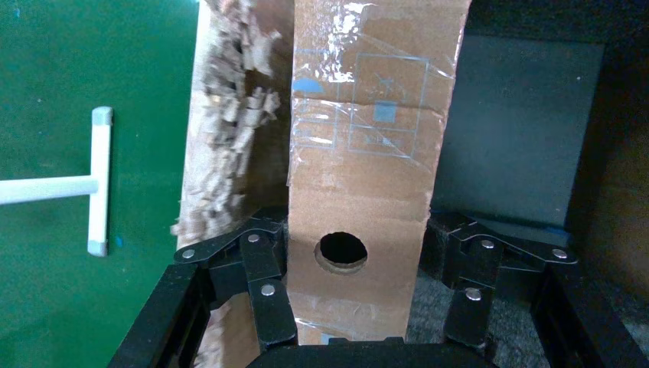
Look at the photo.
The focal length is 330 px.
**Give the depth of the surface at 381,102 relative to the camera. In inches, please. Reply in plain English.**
From the look of it, the surface at 381,102 is 4.5 in from the camera.

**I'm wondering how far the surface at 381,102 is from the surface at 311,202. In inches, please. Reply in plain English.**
Straight-line distance, the surface at 311,202 to the surface at 381,102: 1.8 in.

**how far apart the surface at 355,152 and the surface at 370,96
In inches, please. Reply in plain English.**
The actual distance between the surface at 355,152 and the surface at 370,96 is close to 0.8 in.

